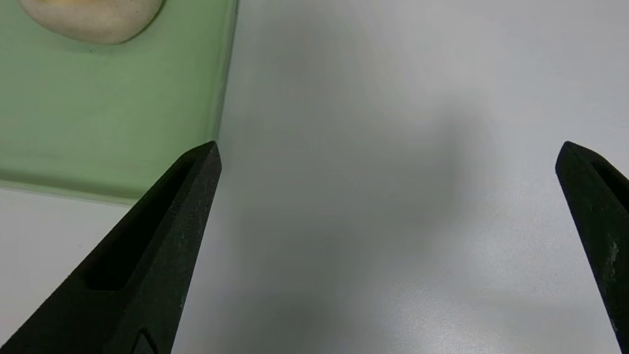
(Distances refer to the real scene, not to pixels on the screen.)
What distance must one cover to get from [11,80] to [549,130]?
0.872 ft

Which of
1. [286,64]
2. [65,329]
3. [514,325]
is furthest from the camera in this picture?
[286,64]

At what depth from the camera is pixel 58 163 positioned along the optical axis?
0.228 m

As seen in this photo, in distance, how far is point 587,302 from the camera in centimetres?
18.8

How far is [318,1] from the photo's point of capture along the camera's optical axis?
0.707 ft

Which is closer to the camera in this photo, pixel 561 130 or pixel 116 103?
pixel 561 130

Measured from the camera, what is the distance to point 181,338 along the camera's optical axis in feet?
0.705

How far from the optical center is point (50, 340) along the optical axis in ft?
0.207

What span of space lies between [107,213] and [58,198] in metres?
0.027

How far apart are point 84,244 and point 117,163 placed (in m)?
0.043

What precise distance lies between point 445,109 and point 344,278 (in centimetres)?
9.2

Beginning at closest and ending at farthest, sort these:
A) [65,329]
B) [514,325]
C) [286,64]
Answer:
[65,329] < [514,325] < [286,64]

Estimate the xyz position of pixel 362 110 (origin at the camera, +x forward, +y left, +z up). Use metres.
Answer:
(0.209, -0.023, 0.031)

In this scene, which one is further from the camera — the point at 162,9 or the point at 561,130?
the point at 162,9

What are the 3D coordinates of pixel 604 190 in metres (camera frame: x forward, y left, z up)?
(0.087, -0.060, -0.003)

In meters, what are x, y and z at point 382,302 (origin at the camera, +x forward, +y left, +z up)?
(0.201, -0.032, -0.058)

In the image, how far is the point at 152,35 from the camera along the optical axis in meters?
0.225

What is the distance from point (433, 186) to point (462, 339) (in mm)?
71

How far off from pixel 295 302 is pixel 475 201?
0.313 ft

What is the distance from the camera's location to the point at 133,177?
22.1cm

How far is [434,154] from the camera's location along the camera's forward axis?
0.663ft

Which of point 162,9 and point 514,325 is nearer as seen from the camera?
point 514,325

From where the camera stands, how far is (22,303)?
0.227 metres
